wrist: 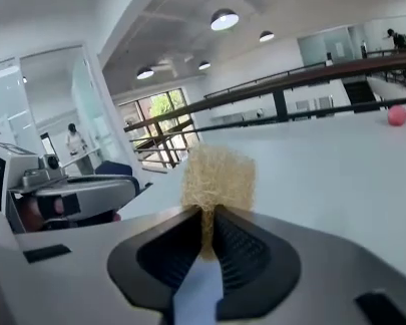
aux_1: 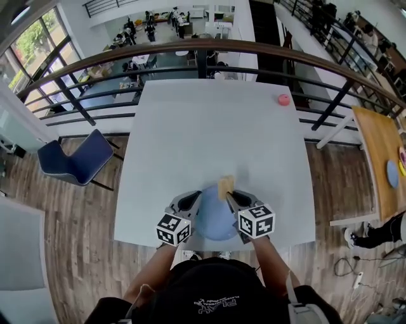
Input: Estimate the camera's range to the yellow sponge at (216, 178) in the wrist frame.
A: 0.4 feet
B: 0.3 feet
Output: A
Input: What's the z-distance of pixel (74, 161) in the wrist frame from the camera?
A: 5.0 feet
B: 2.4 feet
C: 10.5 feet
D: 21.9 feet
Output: C
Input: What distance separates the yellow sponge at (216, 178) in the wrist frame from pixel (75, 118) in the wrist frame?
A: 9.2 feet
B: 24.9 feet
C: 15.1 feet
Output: C
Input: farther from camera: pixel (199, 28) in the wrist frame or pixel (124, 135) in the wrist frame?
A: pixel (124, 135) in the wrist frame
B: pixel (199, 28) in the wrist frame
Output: B
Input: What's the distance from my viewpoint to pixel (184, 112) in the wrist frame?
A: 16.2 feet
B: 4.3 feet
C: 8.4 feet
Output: B
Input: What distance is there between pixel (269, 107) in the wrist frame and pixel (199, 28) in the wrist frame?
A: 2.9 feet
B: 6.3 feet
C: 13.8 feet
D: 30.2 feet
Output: C
